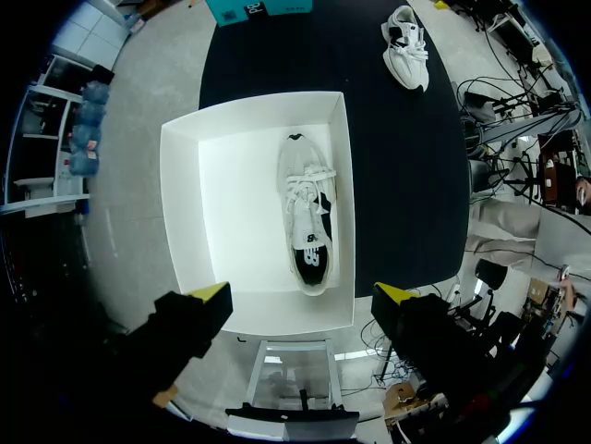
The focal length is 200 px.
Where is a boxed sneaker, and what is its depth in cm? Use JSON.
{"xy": [309, 217], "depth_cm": 31.9}
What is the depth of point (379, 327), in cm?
127.4
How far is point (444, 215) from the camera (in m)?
0.397
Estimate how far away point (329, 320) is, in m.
0.312
